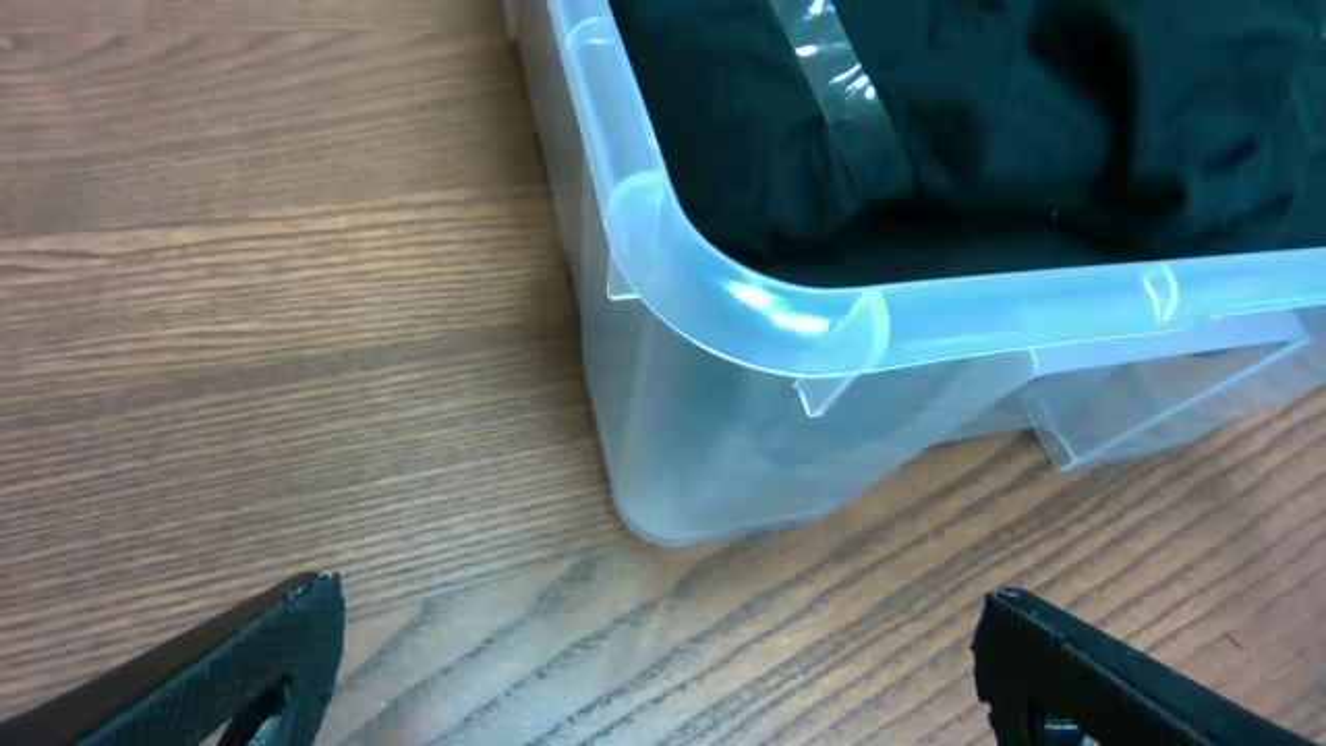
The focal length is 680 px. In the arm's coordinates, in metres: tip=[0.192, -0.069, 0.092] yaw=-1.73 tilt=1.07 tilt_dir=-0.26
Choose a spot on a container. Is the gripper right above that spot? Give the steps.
Container: at (753, 454)
Going straight down, the gripper lands at: (588, 718)
Offset right in the image ≈ 0.027 m
Offset up in the image ≈ 0.047 m
Image right, in the arm's axes = (cos(yaw), sin(yaw)) = (cos(-1.73), sin(-1.73)) = (-0.159, -0.987)
Image up, in the arm's axes = (-sin(yaw), cos(yaw)) = (0.987, -0.159)
Move = offset right × image right + offset up × image up = 0.027 × (-0.159, -0.987) + 0.047 × (0.987, -0.159) = (0.042, -0.034) m
New position = tip + move = (0.192, -0.069) + (0.042, -0.034) = (0.234, -0.103) m
Distance to move = √(0.042² + (-0.034)²) = 0.054 m
Lined up (within 0.02 m)? 0.054 ≥ 0.02, so no
